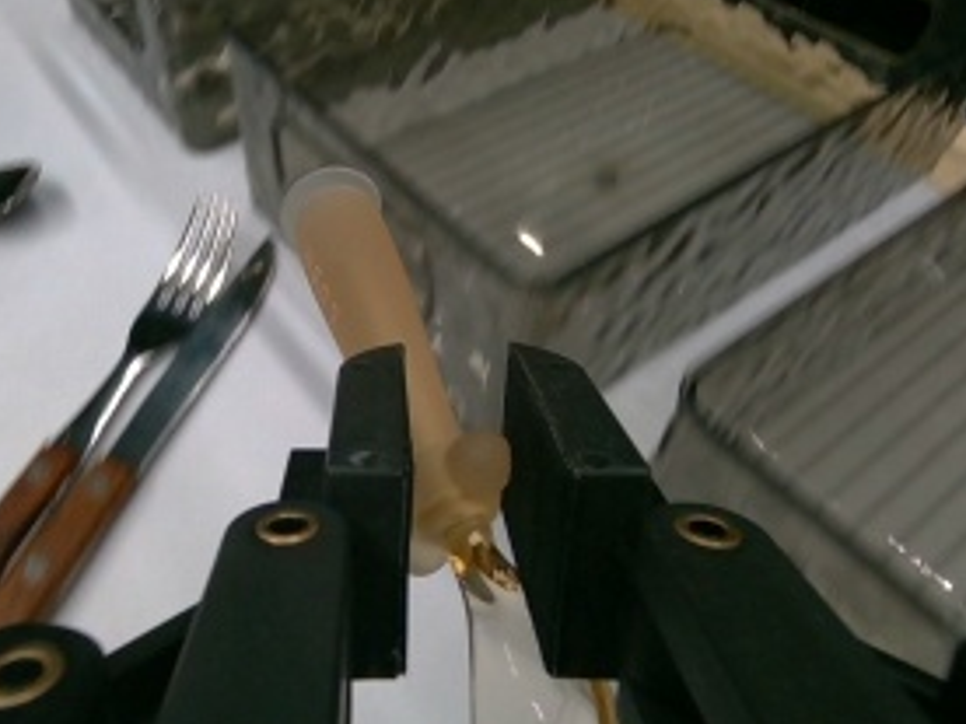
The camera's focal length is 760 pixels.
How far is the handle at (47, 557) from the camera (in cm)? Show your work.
Real span ≈ 1.6 cm
Endpoints: (26, 542), (74, 576)
Apparent span = √((74 − 26)² + (576 − 542)²) = 59 px
Depth = focal length × real span ÷ apparent span = 760 × 1.6 ÷ 59 = 20.6 cm
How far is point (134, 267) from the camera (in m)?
0.28
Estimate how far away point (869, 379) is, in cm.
25.0
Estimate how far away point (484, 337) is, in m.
0.20
